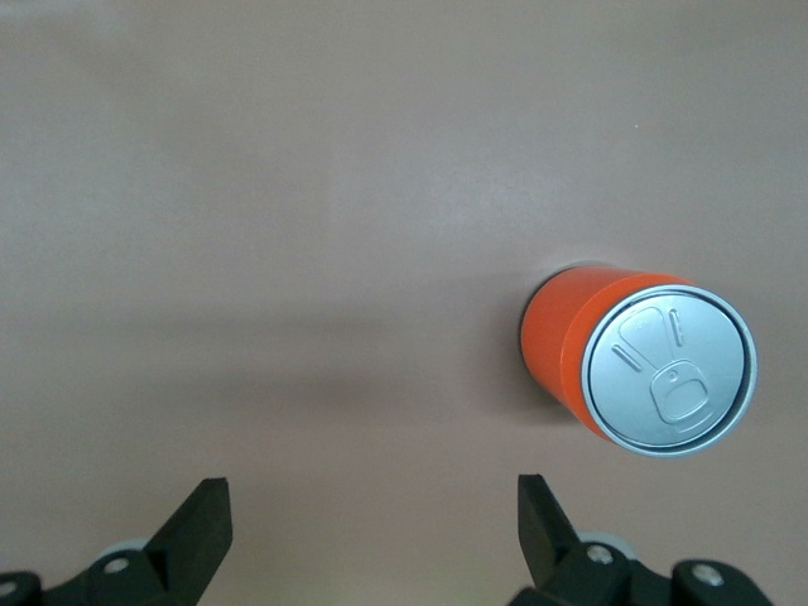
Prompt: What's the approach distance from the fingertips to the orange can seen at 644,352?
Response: Approx. 27.8 centimeters

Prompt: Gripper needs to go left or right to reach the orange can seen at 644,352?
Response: Right

